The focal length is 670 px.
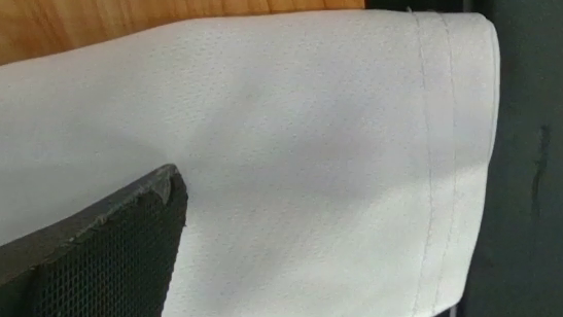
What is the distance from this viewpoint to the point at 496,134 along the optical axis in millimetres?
170

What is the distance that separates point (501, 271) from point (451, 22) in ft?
0.308

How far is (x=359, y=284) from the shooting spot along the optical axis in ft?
0.585

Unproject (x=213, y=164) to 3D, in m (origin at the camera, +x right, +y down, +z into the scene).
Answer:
(-0.015, 0.001, 0.157)

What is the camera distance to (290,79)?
148mm

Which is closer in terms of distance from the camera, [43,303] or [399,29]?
[43,303]

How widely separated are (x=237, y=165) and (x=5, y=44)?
5.7cm

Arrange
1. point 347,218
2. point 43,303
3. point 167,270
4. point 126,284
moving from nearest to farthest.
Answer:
point 43,303 < point 126,284 < point 167,270 < point 347,218

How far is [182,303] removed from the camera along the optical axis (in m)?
0.177

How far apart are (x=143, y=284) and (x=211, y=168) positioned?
0.037 metres

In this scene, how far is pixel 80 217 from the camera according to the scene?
0.116 metres

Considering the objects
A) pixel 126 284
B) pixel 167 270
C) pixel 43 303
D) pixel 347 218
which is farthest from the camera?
pixel 347 218

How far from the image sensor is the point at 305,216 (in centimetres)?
16.4

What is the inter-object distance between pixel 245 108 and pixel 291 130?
0.038 ft

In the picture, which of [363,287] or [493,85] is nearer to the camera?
[493,85]

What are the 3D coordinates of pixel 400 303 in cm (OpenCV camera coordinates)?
(3.3, 4.0, 18.5)

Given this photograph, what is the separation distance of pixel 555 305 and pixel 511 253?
0.105 feet

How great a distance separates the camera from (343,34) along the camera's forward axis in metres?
0.145

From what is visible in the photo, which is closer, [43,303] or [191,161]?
[43,303]

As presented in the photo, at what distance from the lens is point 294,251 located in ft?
0.557

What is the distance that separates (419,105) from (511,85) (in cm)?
2.8

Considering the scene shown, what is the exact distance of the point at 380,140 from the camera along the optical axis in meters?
0.155

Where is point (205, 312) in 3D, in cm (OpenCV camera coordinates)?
(-1.9, 3.9, 18.0)
